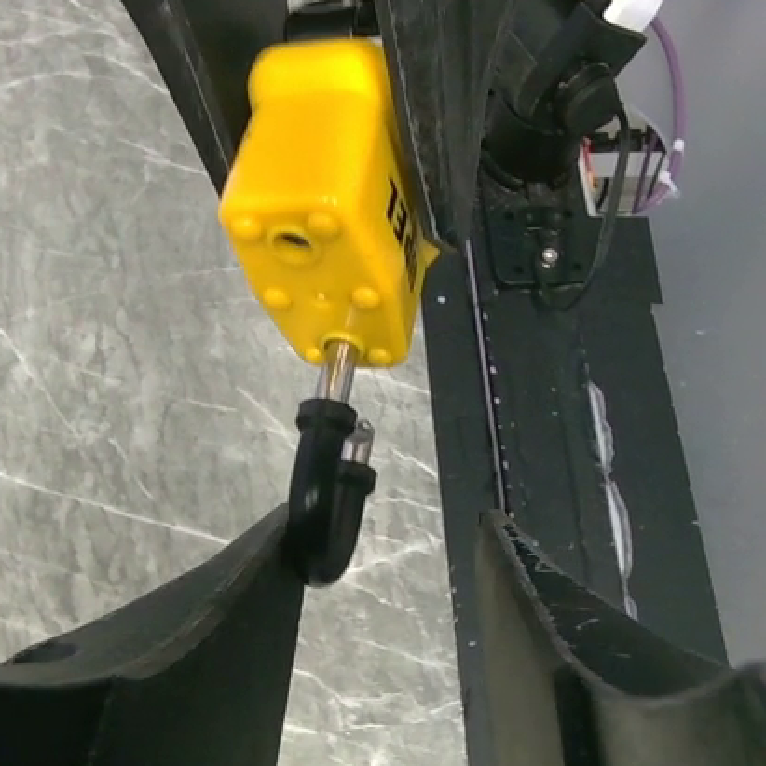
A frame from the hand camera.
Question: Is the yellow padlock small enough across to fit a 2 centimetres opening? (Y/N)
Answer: N

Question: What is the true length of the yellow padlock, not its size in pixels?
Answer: close to 5.4 centimetres

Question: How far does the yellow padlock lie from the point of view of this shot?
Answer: 10.8 centimetres.

